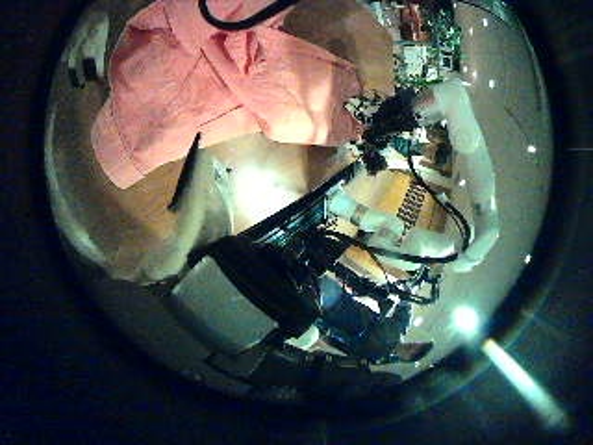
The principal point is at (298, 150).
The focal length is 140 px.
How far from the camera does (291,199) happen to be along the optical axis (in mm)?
346

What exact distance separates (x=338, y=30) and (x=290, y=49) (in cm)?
20.6

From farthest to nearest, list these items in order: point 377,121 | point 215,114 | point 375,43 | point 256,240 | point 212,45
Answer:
1. point 375,43
2. point 256,240
3. point 377,121
4. point 215,114
5. point 212,45

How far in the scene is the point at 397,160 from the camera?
3.682ft

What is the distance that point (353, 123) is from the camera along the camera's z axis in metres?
0.45

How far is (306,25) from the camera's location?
23.6 cm

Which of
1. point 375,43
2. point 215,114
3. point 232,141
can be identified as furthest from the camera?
point 375,43

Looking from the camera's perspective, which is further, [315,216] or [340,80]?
[315,216]

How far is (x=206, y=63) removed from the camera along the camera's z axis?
0.14 metres

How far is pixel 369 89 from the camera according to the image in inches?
18.81

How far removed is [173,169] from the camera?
159 millimetres

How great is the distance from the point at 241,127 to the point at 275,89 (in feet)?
0.25

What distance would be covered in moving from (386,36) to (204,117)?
857 mm

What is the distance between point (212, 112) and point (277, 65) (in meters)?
0.13

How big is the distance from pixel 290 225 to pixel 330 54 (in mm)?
528

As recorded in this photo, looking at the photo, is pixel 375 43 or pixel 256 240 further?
pixel 375 43

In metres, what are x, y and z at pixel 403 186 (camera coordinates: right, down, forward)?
(4.167, 1.444, 4.675)

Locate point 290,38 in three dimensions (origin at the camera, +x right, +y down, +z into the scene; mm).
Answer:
(-15, -196, 203)

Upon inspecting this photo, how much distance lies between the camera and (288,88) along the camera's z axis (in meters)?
0.23

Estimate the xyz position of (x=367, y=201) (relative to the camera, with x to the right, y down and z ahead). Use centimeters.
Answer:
(192.6, 142.0, 352.6)

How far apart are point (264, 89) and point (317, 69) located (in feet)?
0.53

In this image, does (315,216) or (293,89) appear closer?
(293,89)

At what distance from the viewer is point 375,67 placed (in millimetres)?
473
